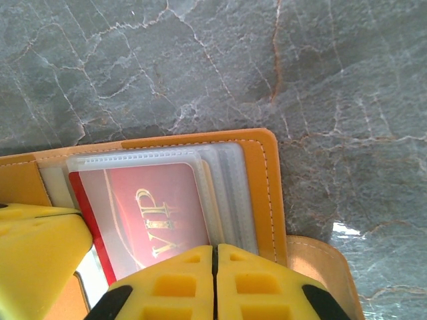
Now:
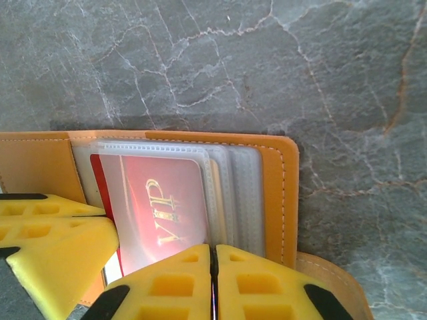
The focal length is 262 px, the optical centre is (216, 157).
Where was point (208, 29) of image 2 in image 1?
[116, 24]
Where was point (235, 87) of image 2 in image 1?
[147, 75]
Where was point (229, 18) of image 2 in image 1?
[133, 13]
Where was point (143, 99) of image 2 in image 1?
[65, 95]
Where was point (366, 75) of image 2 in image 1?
[249, 54]
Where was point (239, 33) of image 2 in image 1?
[144, 25]
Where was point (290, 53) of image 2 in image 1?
[188, 40]
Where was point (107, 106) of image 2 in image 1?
[30, 106]
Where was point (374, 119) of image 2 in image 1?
[262, 90]
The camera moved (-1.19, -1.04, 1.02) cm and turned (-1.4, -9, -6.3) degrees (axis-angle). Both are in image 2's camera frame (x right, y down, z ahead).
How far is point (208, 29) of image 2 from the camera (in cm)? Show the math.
In image 1: (116, 24)
Lens distortion: small
Corrected for the turn = (116, 24) rotated by (1.4, 9, 6.3) degrees = (175, 14)
Shift in x = 175 - 208 = -33 px
Pixels from centre = 175 - 216 = -41 px
Depth = (focal length * move right - pixels from centre * move ahead) / shift = (262 * (-1.19) - (-41) * 1.02) / (-33) = (-311.78 - (-41.82)) / (-33) = -269.96 / (-33) = 8.2 cm
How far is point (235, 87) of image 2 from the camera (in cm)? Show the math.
In image 1: (147, 75)
Lens distortion: small
Corrected for the turn = (147, 75) rotated by (1.4, 9, 6.3) degrees = (199, 65)
Shift in x = 199 - 235 = -36 px
Pixels from centre = 199 - 216 = -17 px
Depth = (focal length * move right - pixels from centre * move ahead) / shift = (262 * (-1.19) - (-17) * 1.02) / (-36) = (-311.78 - (-17.34)) / (-36) = -294.44 / (-36) = 8.2 cm
